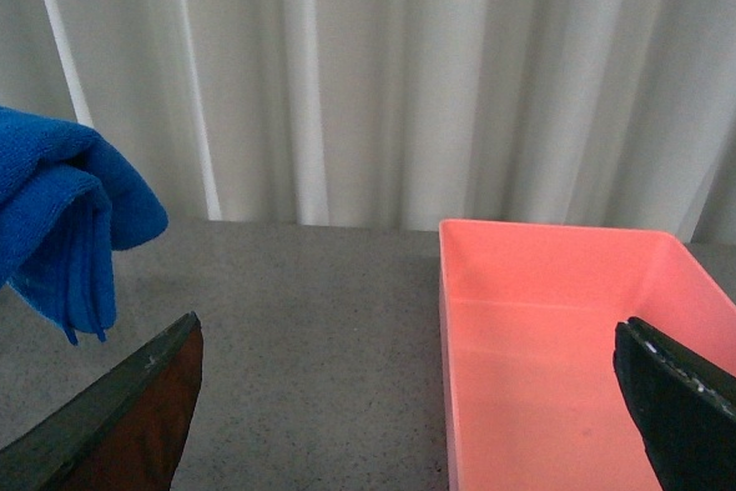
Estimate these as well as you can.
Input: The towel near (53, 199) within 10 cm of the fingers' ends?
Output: No.
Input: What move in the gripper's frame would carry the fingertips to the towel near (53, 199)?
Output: Left: 17.2 cm, down: 5.3 cm and forward: 15.6 cm.
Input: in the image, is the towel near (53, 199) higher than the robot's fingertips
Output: Yes.
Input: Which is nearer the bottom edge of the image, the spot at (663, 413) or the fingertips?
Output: The spot at (663, 413).
